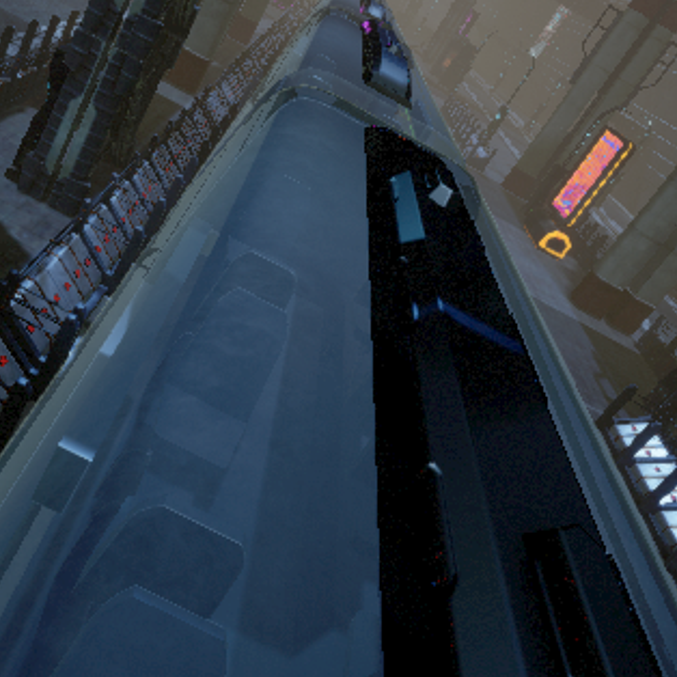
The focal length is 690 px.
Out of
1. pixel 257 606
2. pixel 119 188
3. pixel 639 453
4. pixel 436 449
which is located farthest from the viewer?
pixel 639 453

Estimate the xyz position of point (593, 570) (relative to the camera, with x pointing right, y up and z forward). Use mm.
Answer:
(531, -467, 1658)

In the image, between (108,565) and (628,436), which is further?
(628,436)

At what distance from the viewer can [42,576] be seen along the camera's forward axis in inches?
205

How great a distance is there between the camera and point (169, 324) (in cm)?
750

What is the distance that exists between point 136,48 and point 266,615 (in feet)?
28.2

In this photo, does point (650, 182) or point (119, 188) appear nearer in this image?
point (119, 188)

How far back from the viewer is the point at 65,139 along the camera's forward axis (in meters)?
10.4

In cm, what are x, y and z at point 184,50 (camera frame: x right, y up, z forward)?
(-453, 842, 1868)

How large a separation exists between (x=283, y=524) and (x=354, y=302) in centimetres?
223

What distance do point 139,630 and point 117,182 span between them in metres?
9.35

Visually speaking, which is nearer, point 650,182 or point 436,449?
point 436,449

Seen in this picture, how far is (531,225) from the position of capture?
27.2 m

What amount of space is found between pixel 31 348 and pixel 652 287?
1937 cm

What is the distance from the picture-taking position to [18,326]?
779cm

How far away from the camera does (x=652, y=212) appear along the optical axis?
20.9 metres

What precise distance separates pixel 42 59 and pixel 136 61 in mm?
4932

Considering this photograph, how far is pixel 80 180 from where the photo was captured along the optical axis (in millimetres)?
10853

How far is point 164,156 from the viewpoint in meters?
13.6

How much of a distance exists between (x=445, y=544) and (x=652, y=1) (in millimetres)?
31717

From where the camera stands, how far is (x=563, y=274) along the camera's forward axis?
25.1 metres

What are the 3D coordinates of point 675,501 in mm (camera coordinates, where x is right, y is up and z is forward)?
(6030, -2747, 14054)

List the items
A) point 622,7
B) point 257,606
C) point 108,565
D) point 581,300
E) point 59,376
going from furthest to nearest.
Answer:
point 622,7
point 581,300
point 59,376
point 257,606
point 108,565
